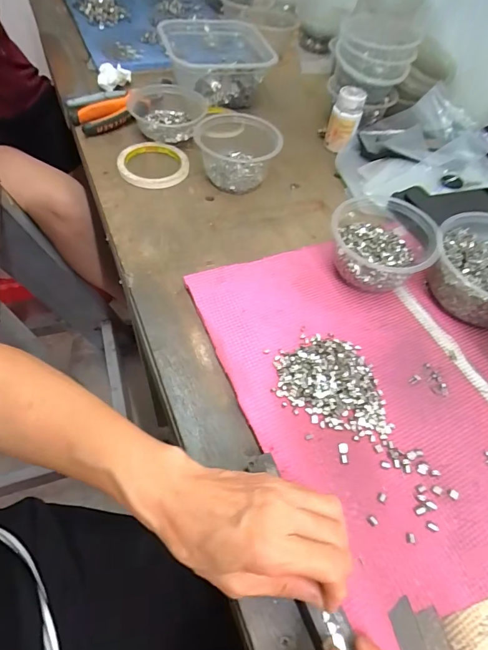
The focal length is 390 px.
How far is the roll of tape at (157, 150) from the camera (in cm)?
55.0
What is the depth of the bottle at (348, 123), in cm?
59.4
